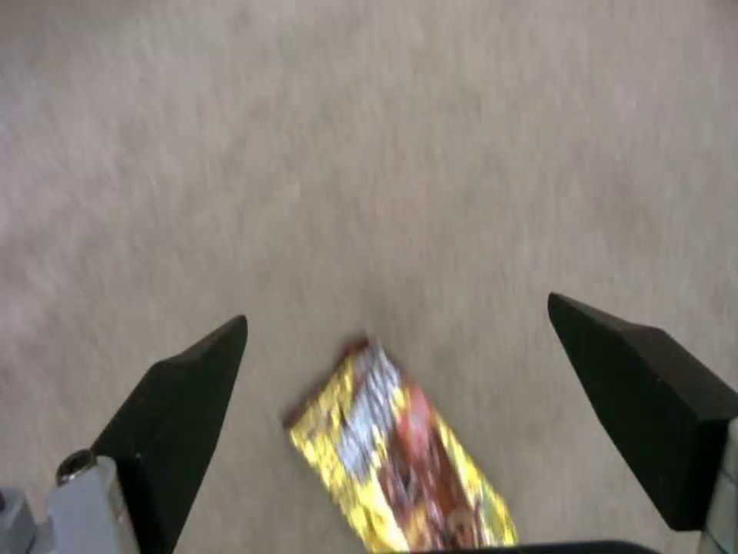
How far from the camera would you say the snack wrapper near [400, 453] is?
~23.4 cm.
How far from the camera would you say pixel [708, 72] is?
~36.3 cm.
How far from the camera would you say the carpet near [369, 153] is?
~30.7 cm.
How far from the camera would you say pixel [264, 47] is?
~32.6 cm.
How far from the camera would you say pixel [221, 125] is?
~30.2 cm.
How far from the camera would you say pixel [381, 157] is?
~30.7 cm.
